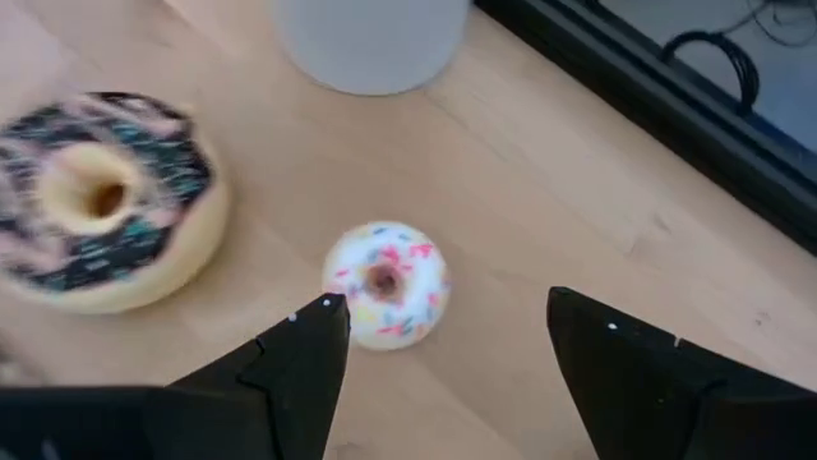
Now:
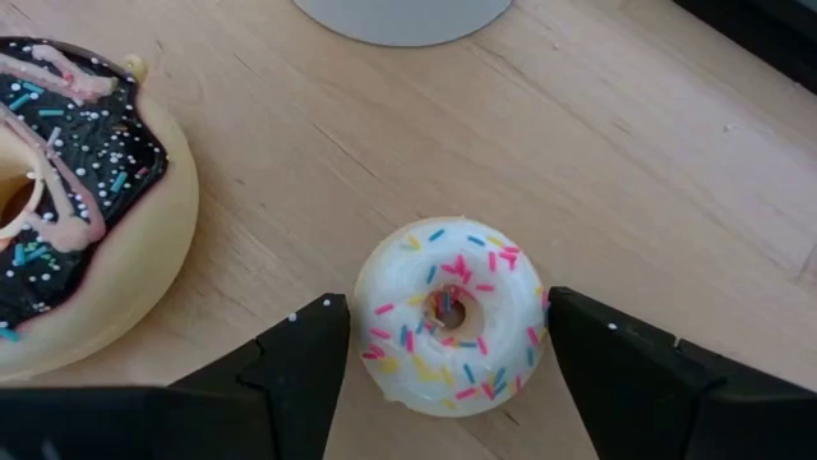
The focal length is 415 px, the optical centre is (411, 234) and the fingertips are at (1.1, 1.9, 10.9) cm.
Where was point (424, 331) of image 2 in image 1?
[363, 291]
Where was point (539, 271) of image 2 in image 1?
[446, 258]
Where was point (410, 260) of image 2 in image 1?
[360, 245]
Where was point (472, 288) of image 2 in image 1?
[399, 266]
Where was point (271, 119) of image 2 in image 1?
[278, 147]
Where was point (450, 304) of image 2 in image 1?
[385, 276]
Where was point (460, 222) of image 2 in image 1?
[396, 224]
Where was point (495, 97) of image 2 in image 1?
[435, 134]
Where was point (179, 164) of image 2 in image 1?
[220, 177]
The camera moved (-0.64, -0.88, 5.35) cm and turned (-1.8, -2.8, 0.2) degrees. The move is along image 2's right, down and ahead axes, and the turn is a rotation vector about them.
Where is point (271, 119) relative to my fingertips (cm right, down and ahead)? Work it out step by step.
Match in image 1: (278, 147)
Lens distortion: small
With the camera's turn undone = (278, 147) rotated by (1.8, 2.8, -0.2) degrees = (299, 135)
Parallax in x = 299 − 271 = 28 px
Pixels from centre = 299 − 411 = -112 px
Depth = (focal length × move right − pixels from centre × move ahead) ÷ parallax = (415 × (-0.64) − (-112) × 5.35) ÷ 28 = (-265.6 − (-599.2)) ÷ 28 = 333.6 ÷ 28 = 11.9 cm
Right of the camera = (x − centre x) × depth ÷ focal length = (271 − 411) × 11.9 ÷ 415 = -4.0 cm
Down from the camera = (y − centre y) × depth ÷ focal length = (119 − 234) × 11.9 ÷ 415 = -3.3 cm
Offset = (right, down, depth) − fingertips = (-4.0, -3.3, 11.9) − (1.1, 1.9, 10.9) = (-5.1, -5.2, 1.0) cm
Would the fingertips close on that exact spot? no
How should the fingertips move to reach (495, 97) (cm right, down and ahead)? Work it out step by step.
Match in image 1: (435, 134)
Lens distortion: small
With the camera's turn undone = (435, 134) rotated by (1.8, 2.8, -0.2) degrees = (455, 120)
Parallax in x = 455 − 495 = -40 px
Pixels from centre = 455 − 411 = 44 px
Depth = (focal length × move right − pixels from centre × move ahead) ÷ parallax = (415 × (-0.64) − 44 × 5.35) ÷ (-40) = (-265.6 − 235.4) ÷ (-40) = -501 ÷ (-40) = 12.5 cm
Right of the camera = (x − centre x) × depth ÷ focal length = (495 − 411) × 12.5 ÷ 415 = 2.5 cm
Down from the camera = (y − centre y) × depth ÷ focal length = (97 − 234) × 12.5 ÷ 415 = -4.1 cm
Offset = (right, down, depth) − fingertips = (2.5, -4.1, 12.5) − (1.1, 1.9, 10.9) = (1.4, -6.0, 1.6) cm
Would the fingertips close on that exact spot? no
